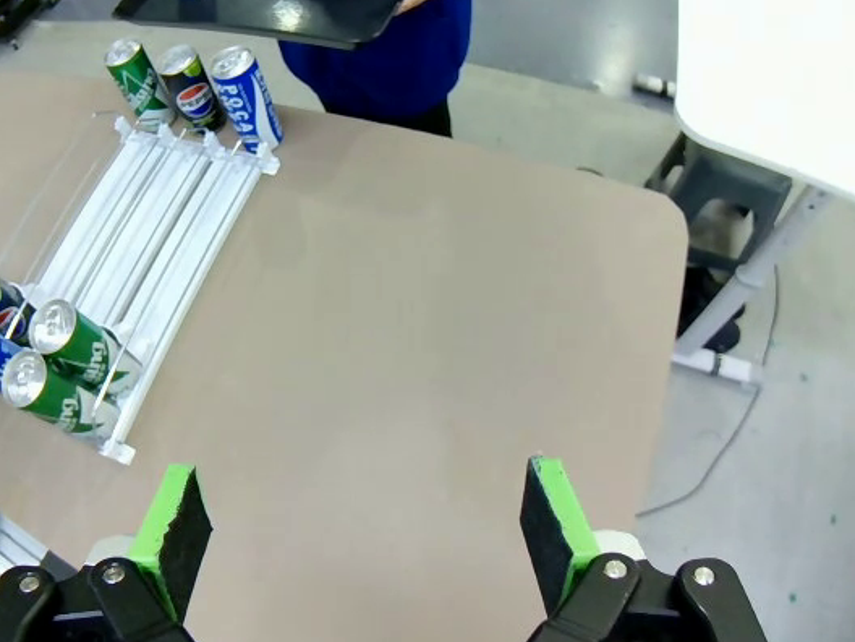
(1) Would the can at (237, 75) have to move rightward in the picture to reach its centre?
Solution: yes
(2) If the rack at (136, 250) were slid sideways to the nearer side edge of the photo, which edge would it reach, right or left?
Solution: left
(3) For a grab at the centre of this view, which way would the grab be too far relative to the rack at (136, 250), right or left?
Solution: right
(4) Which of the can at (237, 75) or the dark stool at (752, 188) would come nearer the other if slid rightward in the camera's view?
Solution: the can
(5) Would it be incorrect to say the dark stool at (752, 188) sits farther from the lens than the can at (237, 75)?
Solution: no
